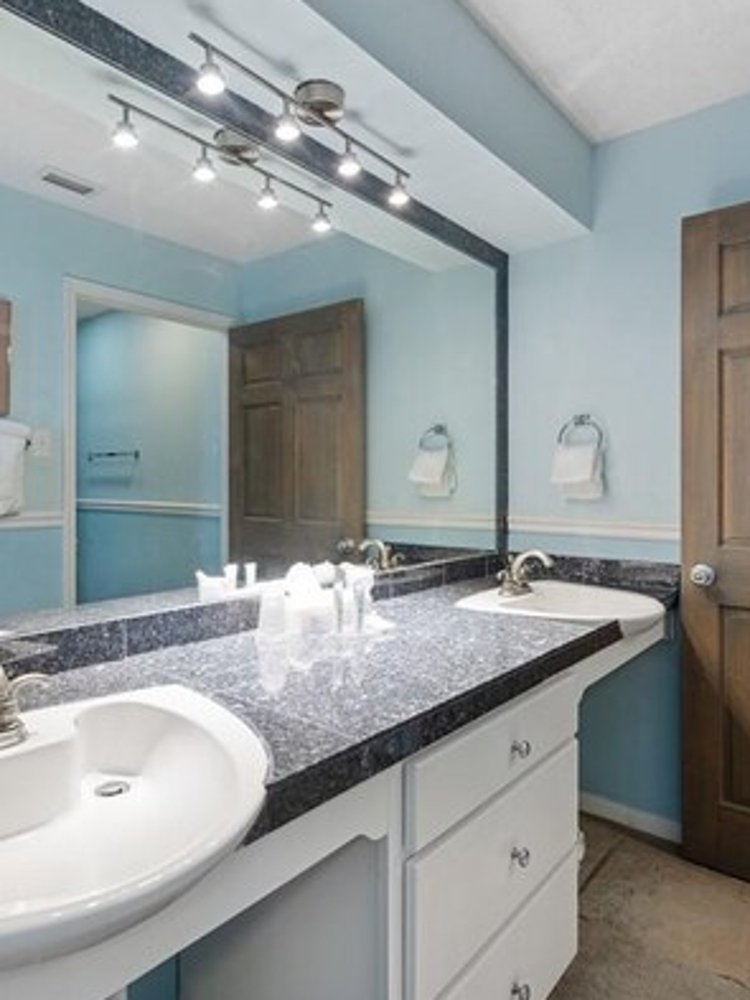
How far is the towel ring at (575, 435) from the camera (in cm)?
226.8
